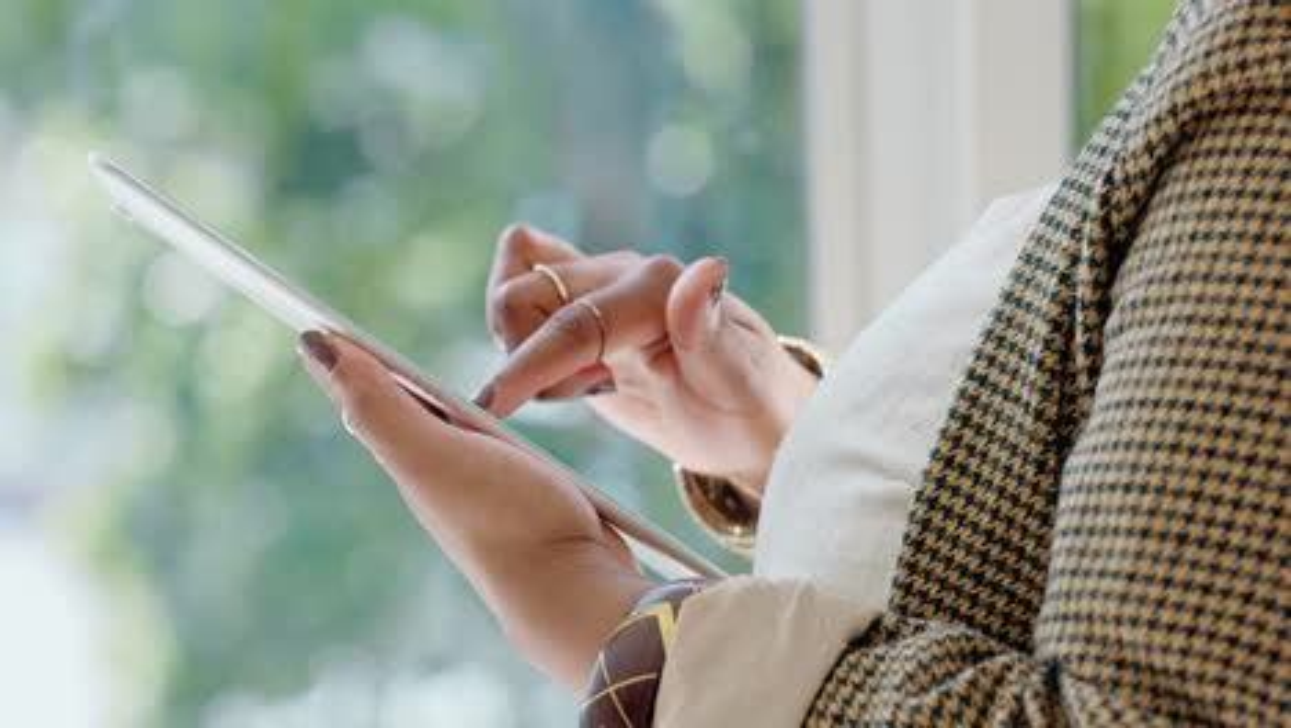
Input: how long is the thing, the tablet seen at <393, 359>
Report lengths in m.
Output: The real-world length of the tablet seen at <393, 359> comes to approximately 0.235 metres.
